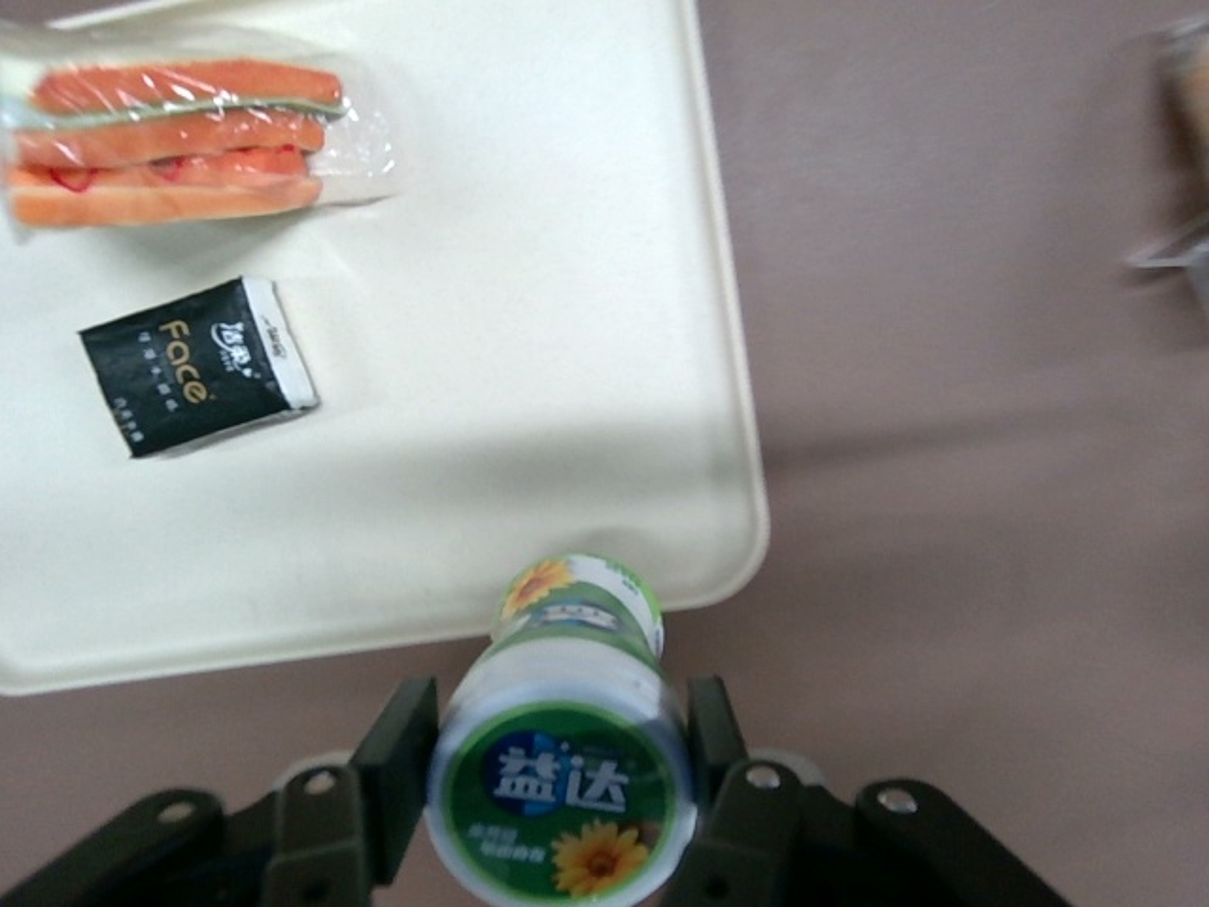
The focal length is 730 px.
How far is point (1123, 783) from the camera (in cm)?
31.7
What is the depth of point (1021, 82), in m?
0.266
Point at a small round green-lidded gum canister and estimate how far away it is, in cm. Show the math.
Pixel: (561, 764)
Endpoints: (430, 772), (679, 711)
Size in the image = sqrt((679 - 430)**2 + (772 - 711)**2) = 256 px
Real size ~ 4.9 cm
Depth = focal length * real size / size in the image = 730 * 4.9 / 256 = 14.0 cm
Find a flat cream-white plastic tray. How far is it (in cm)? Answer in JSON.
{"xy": [492, 378], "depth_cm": 30.1}
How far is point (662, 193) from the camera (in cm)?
28.2
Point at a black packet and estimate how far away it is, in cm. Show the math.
Pixel: (195, 363)
Endpoints: (105, 401), (289, 338)
Size in the image = sqrt((289 - 105)**2 + (401 - 338)**2) = 194 px
Real size ~ 7.5 cm
Depth = focal length * real size / size in the image = 730 * 7.5 / 194 = 28.2 cm
